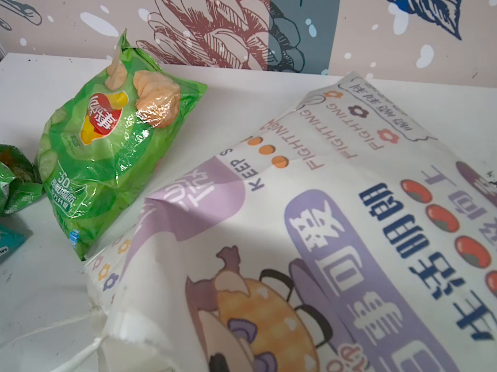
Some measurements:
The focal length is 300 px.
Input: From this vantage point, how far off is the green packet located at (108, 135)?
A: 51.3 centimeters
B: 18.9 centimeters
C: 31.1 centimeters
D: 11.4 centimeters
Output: C
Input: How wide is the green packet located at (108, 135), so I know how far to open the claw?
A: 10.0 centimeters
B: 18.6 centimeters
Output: B
